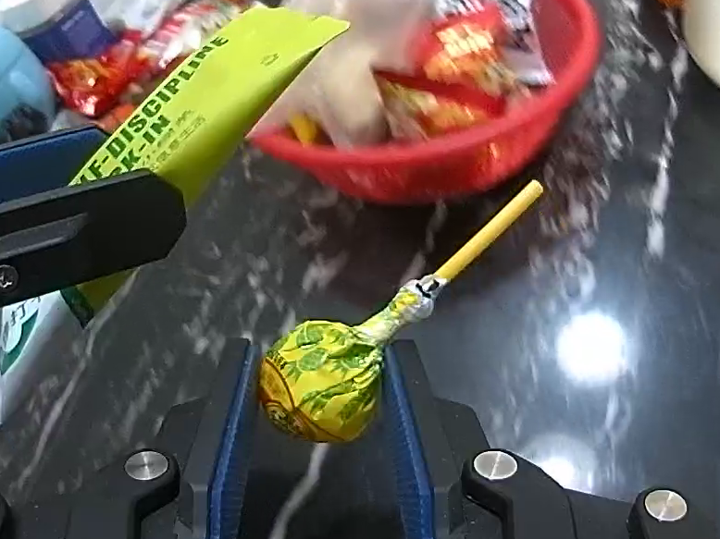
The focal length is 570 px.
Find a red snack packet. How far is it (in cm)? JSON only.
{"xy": [422, 107], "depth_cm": 20.5}
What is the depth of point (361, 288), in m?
0.244
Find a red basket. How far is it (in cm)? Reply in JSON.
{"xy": [468, 162], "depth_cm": 21.7}
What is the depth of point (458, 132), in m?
0.204
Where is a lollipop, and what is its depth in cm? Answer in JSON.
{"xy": [319, 374], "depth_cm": 11.2}
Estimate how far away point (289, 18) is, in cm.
12.8
